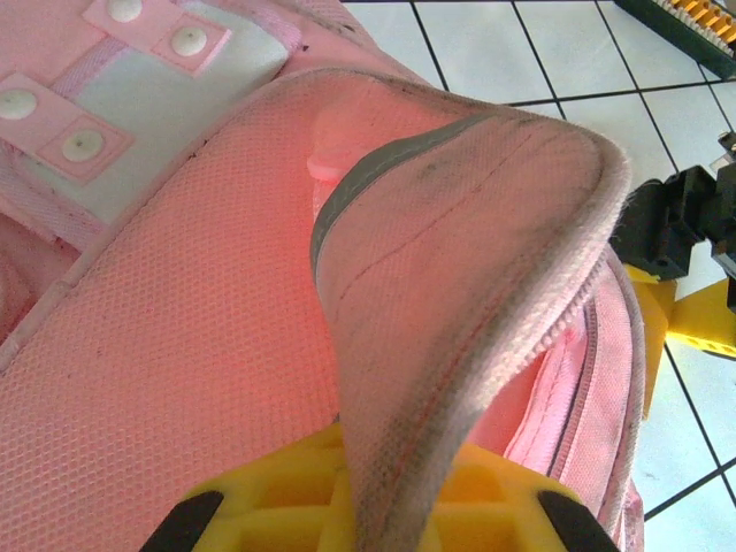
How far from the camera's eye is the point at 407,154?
0.105 m

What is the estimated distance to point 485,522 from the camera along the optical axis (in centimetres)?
5.9

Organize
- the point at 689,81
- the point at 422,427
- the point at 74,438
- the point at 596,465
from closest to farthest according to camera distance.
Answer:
1. the point at 422,427
2. the point at 74,438
3. the point at 596,465
4. the point at 689,81

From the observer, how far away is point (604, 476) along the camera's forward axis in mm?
161

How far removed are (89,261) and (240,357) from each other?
6.2cm

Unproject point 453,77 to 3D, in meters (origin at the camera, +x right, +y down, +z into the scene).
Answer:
(0.066, -0.151, 0.340)

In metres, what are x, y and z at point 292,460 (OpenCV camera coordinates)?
(-0.012, 0.030, 0.074)

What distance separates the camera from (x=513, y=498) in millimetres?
63

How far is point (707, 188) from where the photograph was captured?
0.247 meters

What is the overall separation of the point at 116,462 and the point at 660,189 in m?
0.295

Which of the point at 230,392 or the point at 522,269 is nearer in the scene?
the point at 522,269

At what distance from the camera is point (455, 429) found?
2.31 inches

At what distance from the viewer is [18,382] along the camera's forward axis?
0.139 m

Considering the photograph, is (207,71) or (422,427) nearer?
(422,427)

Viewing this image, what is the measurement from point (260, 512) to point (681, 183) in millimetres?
283

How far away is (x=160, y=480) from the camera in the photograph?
0.435ft

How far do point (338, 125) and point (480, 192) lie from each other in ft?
0.344

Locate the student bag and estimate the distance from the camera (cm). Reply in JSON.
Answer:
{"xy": [207, 345], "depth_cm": 14.7}
